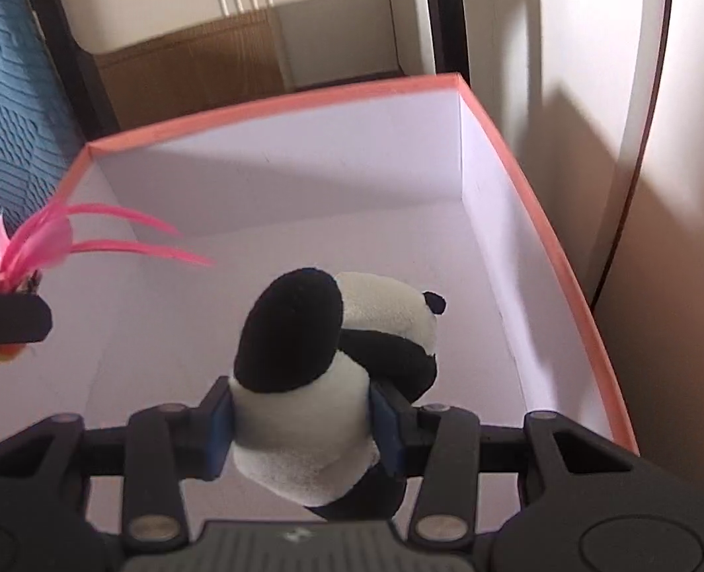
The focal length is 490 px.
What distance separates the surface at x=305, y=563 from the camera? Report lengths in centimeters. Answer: 5.1
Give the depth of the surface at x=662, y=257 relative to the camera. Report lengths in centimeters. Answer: 29.6
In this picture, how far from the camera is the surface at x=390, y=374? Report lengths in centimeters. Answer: 12.9
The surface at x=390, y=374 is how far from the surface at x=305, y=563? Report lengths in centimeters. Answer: 7.9
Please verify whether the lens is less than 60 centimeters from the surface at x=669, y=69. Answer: Yep.
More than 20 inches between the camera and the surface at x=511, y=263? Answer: Nope.
